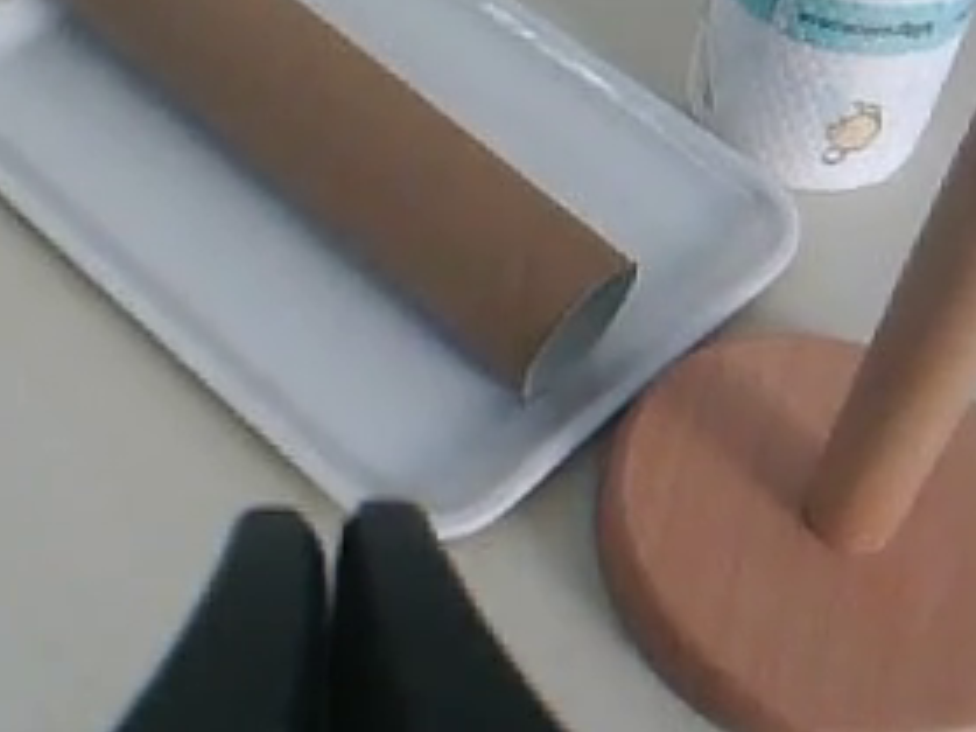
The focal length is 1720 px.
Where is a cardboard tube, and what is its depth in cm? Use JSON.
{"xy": [449, 225], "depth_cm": 50.6}
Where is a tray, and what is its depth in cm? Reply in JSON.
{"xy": [348, 383], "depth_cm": 51.2}
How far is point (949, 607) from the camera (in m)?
0.454
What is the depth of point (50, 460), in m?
0.487
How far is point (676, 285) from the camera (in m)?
0.547
